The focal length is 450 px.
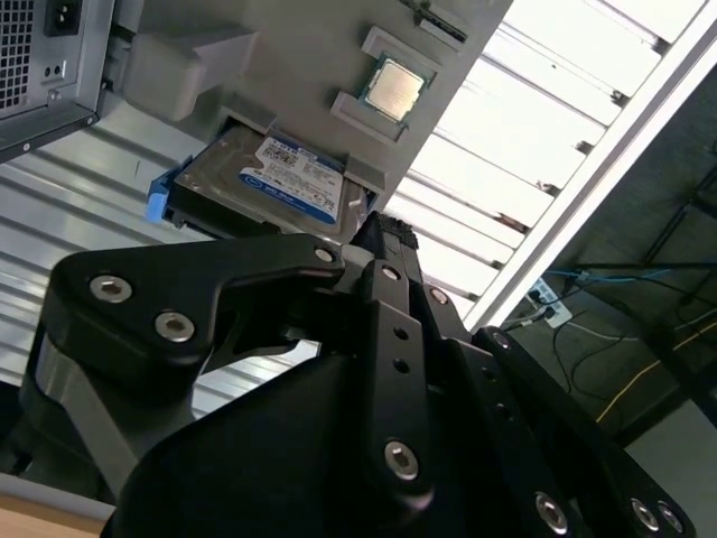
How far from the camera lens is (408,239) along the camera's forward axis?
0.161m

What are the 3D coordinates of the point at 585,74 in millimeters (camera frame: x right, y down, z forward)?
(167, -140, 321)

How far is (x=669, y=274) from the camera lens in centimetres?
129.3

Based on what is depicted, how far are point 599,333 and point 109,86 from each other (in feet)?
5.045

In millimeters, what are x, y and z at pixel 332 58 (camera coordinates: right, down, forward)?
(-17, -146, 312)

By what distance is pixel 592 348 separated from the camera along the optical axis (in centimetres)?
148.8

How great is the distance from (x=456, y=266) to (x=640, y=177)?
3.498 feet

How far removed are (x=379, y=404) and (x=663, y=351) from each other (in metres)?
1.590

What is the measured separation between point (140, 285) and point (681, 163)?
1443 millimetres

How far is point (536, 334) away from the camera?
1.478 metres

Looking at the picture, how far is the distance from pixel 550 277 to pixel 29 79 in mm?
1344

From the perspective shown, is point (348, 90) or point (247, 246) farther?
point (348, 90)

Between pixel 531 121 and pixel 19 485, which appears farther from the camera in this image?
pixel 19 485

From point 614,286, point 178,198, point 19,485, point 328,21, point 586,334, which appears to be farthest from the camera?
point 586,334

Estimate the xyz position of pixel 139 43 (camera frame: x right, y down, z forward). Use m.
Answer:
(-0.092, -0.095, 0.186)

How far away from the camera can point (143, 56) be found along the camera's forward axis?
0.617 feet

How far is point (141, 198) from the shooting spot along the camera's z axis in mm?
381

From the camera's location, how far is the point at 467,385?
0.089 m

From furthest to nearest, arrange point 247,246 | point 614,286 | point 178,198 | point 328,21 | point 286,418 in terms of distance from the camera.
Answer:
point 614,286 → point 328,21 → point 178,198 → point 247,246 → point 286,418

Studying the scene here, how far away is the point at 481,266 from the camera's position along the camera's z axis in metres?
0.405

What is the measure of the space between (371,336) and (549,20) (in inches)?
12.24

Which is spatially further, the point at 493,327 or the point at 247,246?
the point at 493,327

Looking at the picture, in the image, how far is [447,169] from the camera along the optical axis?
14.16 inches
